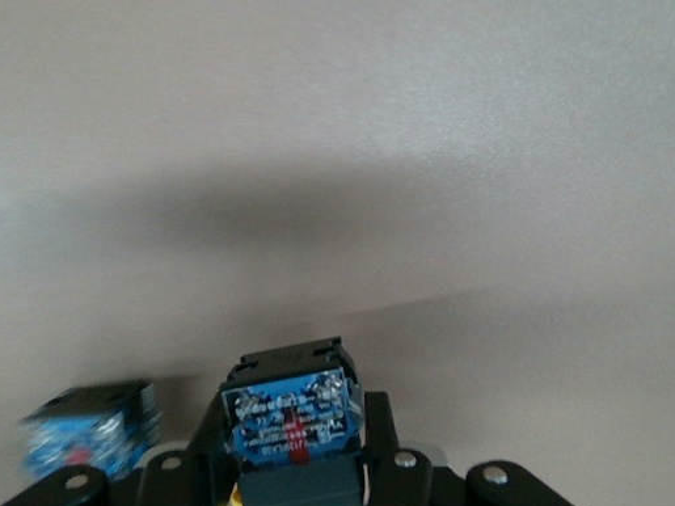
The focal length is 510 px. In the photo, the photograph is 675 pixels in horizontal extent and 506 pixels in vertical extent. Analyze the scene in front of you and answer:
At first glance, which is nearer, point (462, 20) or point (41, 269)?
point (462, 20)

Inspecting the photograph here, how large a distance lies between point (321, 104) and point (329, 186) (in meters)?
0.030

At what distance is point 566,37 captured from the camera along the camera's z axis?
17.3 cm

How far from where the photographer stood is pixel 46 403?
8.12 inches

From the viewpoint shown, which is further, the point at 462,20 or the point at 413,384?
the point at 413,384

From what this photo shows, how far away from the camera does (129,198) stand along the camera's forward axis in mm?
190

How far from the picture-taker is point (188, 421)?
8.10 inches

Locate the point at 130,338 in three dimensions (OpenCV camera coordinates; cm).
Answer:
(-8.2, 3.4, 20.0)

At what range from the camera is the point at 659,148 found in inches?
7.04

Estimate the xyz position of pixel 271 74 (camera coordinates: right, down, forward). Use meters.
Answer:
(-0.024, -0.065, 0.180)

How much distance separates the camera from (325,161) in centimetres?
18.5

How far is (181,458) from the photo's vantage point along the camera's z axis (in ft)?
0.391

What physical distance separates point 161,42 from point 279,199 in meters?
0.071

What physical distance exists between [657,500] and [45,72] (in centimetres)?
28.6

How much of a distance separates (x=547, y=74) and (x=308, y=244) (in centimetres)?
10.5

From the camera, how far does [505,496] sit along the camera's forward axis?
10.3 cm

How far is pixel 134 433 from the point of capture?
190 millimetres

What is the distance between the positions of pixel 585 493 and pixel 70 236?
0.738 feet

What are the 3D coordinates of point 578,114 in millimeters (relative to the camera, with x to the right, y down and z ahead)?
(86, -49, 178)

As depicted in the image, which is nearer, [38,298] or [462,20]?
[462,20]

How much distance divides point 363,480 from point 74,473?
0.231 feet
